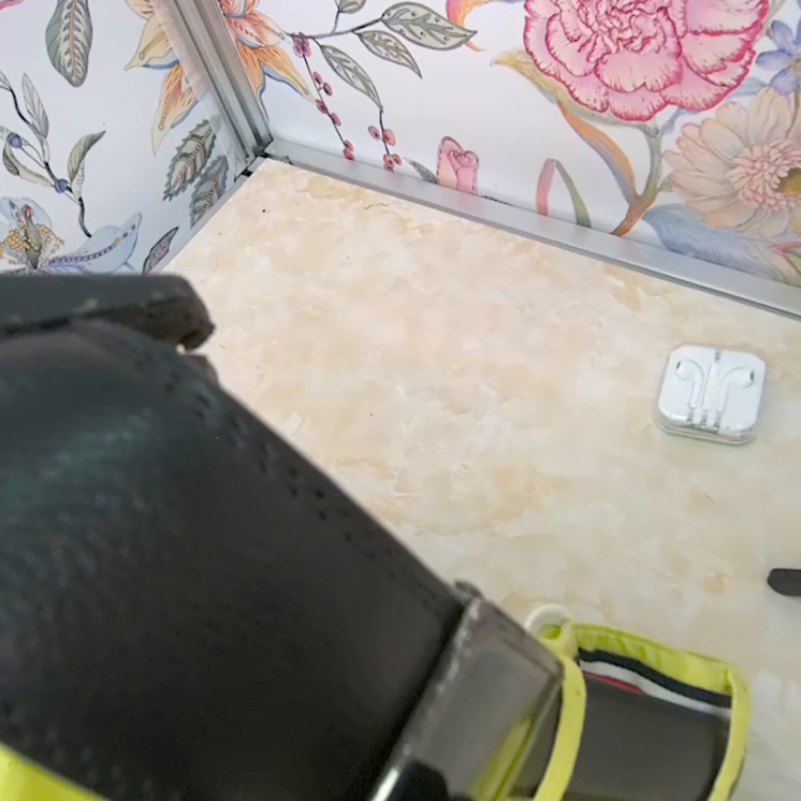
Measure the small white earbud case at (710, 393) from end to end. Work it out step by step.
True size ≈ 5.9 cm
Edges: (702, 438), (719, 349)
Apparent size = √((719 − 702)² + (438 − 349)²) = 91 px
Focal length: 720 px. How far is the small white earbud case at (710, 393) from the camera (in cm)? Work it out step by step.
Distance = focal length × true size ÷ apparent size = 720 × 5.9 ÷ 91 = 46.7 cm
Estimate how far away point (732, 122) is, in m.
0.452
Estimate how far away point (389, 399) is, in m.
0.550
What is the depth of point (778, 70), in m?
0.412
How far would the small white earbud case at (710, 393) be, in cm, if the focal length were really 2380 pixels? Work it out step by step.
Distance = focal length × true size ÷ apparent size = 2380 × 5.9 ÷ 91 = 154.3 cm
